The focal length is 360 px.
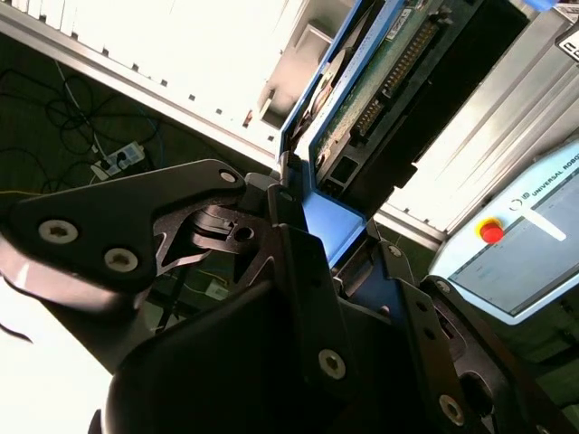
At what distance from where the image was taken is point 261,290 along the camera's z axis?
8.4 centimetres

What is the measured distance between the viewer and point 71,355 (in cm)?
6.5

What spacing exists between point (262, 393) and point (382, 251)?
75mm

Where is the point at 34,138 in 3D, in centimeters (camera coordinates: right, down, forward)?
(-100.2, -30.3, 139.9)

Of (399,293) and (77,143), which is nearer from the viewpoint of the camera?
(399,293)

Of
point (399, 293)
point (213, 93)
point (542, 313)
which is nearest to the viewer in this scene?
point (399, 293)

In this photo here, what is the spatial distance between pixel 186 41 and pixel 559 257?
629 mm

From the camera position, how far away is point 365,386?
0.243ft

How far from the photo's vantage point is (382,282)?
4.43 inches

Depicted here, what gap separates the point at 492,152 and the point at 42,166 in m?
1.612

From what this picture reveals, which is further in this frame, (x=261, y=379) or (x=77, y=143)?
(x=77, y=143)

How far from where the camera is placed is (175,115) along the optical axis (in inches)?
19.25

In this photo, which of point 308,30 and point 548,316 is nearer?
point 308,30

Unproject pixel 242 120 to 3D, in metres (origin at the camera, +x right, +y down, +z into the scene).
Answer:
(-0.064, -0.130, 0.492)

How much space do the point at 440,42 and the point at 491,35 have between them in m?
0.014

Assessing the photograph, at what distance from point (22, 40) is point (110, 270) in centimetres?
53.8

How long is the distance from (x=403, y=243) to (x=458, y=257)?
3.537 feet

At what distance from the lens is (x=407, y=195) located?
21.32 inches

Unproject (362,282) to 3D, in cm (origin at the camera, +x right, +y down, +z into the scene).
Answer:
(2.6, 2.3, 12.3)

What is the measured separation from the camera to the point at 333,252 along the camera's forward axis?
137 mm

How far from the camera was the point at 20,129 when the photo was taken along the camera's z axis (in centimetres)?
138.2

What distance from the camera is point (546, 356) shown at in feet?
6.429

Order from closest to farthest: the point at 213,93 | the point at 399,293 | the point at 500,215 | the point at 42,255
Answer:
the point at 42,255, the point at 399,293, the point at 213,93, the point at 500,215
